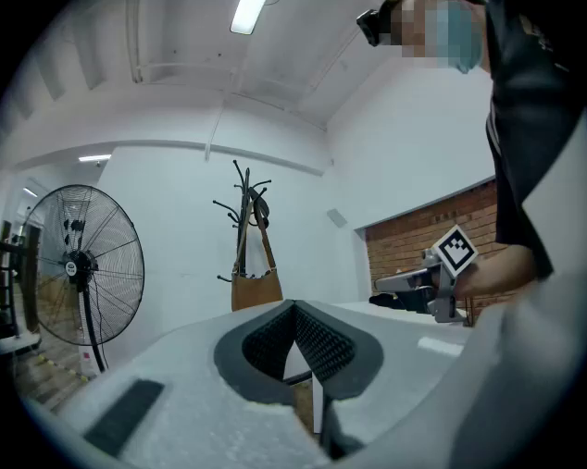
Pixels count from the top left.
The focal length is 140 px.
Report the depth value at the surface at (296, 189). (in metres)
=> ~1.374 m
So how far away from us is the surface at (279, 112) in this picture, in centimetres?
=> ~145.6 cm
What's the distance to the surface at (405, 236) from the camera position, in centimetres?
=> ~104.3 cm
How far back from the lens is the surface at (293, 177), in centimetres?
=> ~138.7 cm
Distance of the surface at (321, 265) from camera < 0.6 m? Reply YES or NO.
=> NO
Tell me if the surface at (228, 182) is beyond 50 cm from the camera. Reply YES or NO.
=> YES
